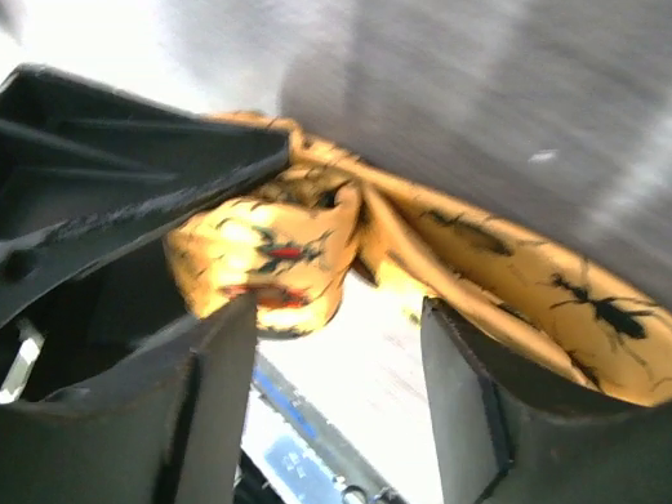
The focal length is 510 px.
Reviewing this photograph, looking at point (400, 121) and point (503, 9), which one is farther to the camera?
point (400, 121)

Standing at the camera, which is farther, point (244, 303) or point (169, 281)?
point (169, 281)

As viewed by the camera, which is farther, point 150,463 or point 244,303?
point 244,303

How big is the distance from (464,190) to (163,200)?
79 mm

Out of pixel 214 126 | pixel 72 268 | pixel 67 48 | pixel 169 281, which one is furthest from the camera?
pixel 67 48

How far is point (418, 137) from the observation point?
12.9 centimetres

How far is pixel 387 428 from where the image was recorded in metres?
0.27

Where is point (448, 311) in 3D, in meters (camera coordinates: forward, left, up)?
(0.125, -0.028, -0.015)

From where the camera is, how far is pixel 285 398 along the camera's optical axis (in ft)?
1.35

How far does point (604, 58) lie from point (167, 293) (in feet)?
0.48

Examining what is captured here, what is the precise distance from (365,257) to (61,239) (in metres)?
0.08

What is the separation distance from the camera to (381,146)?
0.465 feet

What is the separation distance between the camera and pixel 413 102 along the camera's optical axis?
0.12 metres

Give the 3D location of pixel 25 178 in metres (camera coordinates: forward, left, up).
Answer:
(0.141, 0.086, 0.020)

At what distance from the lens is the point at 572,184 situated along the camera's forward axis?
0.10m

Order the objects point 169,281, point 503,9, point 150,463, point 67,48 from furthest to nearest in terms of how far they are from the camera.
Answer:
point 67,48, point 169,281, point 503,9, point 150,463

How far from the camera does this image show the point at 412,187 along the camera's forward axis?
13.4 cm

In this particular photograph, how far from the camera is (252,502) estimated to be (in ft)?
3.18

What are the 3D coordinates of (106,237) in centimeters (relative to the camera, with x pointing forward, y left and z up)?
(12.8, 5.8, 0.4)

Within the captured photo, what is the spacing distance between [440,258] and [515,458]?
0.245 feet

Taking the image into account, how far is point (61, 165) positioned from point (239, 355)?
7.6 centimetres

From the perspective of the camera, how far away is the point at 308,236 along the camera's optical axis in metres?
0.14

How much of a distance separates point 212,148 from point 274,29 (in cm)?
3.9
